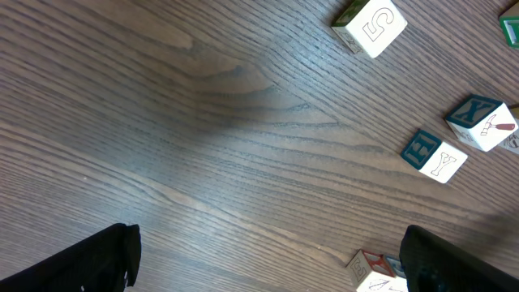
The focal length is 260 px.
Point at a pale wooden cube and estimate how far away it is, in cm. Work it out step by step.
Location: (482, 122)
Edges: (465, 100), (498, 142)
Apparent size = √((498 - 465)² + (142 - 100)²) = 53 px
Actual size ≈ 4.2 cm
Depth = focal length · actual size / apparent size = 260 · 4.2 / 53 = 20.6 cm
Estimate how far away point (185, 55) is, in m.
0.19
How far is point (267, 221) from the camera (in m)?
0.26
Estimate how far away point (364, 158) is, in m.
0.24
